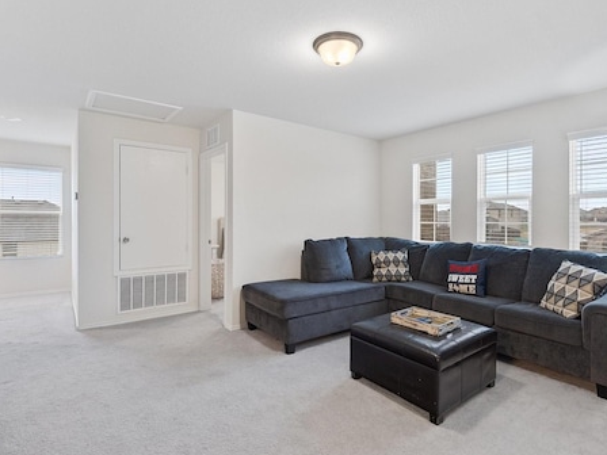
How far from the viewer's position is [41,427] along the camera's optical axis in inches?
90.9

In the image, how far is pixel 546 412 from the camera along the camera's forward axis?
7.67 feet

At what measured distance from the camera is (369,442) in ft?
6.84

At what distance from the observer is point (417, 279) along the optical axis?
14.9 feet

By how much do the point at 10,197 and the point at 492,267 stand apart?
7000 millimetres

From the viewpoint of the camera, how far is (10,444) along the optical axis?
2.14 metres

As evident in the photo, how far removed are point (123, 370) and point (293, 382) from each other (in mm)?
1438

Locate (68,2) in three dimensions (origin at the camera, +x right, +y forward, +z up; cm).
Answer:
(-133, 212, 128)

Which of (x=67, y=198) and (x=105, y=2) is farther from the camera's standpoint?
(x=67, y=198)

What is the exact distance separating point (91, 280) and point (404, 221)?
4.17 m

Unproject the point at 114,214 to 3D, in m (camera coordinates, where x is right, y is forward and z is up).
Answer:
(-2.25, 4.48, 0.16)

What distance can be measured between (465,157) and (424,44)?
2.39 metres

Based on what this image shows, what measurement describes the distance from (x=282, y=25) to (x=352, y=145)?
3235 millimetres

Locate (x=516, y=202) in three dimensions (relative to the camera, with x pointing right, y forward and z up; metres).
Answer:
(2.48, 4.09, 0.29)

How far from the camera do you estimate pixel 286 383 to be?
2.85 meters

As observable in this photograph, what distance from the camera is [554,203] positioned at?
3707mm

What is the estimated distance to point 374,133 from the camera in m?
5.27

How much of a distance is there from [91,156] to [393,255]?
12.5 feet

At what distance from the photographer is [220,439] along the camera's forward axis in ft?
7.07

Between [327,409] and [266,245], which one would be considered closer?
[327,409]

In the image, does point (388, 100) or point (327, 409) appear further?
point (388, 100)

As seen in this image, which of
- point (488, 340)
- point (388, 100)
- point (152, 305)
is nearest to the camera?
point (488, 340)

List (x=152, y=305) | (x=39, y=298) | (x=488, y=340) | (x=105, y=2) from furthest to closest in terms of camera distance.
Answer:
(x=39, y=298)
(x=152, y=305)
(x=488, y=340)
(x=105, y=2)
